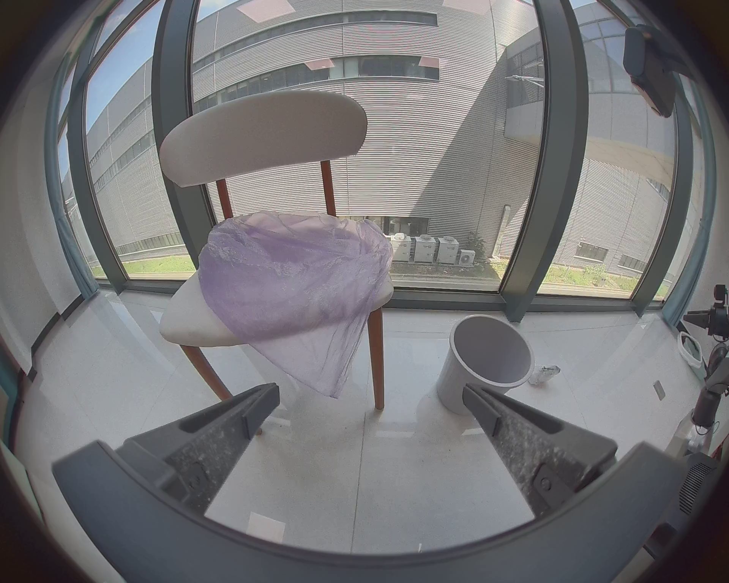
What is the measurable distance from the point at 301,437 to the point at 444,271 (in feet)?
2.750

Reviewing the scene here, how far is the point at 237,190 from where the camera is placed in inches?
27.41

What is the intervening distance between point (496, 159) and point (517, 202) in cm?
19.6

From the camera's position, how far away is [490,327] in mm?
510

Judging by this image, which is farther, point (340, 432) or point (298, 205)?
point (298, 205)

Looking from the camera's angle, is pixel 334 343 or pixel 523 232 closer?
pixel 334 343

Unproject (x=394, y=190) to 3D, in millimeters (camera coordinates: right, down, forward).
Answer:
(112, -376, 683)

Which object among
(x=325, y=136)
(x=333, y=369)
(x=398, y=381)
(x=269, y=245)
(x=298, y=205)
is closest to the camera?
(x=333, y=369)

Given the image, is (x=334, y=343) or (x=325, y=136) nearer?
(x=334, y=343)

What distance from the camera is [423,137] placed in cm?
55.6

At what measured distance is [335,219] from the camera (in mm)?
436

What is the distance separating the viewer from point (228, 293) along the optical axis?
23.2 cm

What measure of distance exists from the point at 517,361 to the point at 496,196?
607 millimetres

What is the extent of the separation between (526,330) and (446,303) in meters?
0.409

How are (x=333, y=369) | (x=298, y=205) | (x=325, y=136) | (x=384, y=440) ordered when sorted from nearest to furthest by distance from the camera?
(x=333, y=369) < (x=325, y=136) < (x=384, y=440) < (x=298, y=205)

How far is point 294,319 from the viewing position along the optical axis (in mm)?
239

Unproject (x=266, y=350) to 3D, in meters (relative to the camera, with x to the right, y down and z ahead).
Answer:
(-0.121, 0.073, 0.222)

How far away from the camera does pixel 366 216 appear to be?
762mm

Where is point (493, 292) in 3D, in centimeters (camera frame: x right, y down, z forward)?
(63.9, 0.3, 88.1)

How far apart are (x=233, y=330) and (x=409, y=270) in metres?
0.771

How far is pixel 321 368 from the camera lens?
219 millimetres

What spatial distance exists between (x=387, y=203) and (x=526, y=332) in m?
0.836

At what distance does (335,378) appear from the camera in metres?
0.215
